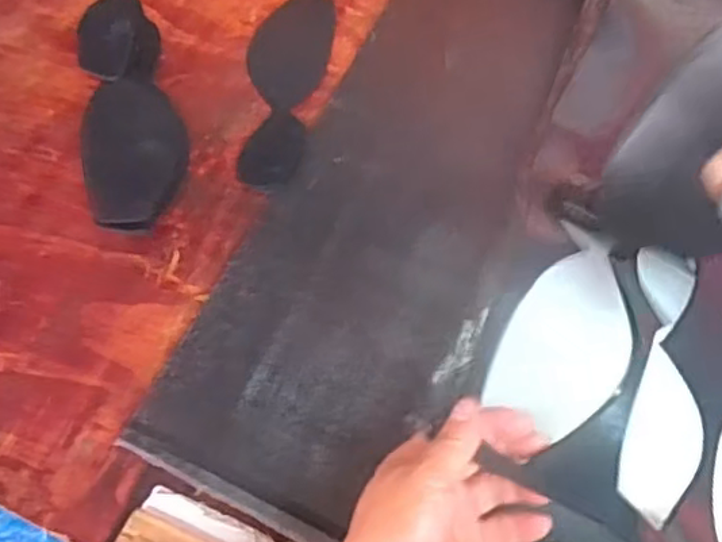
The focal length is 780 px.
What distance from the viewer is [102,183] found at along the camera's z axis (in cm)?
51.3

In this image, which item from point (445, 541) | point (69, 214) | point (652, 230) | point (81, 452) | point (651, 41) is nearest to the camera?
point (445, 541)

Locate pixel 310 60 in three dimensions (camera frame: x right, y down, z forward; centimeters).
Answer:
(-3.9, -16.3, 59.8)

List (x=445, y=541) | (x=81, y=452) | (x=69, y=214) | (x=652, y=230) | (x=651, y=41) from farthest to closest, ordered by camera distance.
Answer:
(x=651, y=41)
(x=69, y=214)
(x=81, y=452)
(x=652, y=230)
(x=445, y=541)

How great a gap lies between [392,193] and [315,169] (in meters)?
0.057

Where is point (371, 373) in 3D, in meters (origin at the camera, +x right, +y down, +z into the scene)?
(0.006, 0.063, 0.477)

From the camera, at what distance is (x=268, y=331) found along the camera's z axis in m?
0.486

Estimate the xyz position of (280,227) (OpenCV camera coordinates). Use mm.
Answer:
(-54, -29, 524)

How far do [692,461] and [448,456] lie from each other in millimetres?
152

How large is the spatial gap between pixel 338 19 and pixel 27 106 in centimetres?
24.6

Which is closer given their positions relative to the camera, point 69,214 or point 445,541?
point 445,541

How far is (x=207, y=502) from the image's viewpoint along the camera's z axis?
0.440m

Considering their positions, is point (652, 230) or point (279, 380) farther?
point (279, 380)

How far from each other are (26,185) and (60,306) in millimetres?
98

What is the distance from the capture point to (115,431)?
1.515ft

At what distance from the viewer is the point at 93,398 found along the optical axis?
46.8 cm

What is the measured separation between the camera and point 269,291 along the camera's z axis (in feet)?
1.639

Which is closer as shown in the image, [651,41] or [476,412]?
[476,412]

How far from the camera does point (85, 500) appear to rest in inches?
17.15

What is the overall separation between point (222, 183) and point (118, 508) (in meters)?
0.225

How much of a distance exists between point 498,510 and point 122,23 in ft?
1.404

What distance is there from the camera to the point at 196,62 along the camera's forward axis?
23.51 inches

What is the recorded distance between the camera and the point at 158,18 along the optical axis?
0.613 m
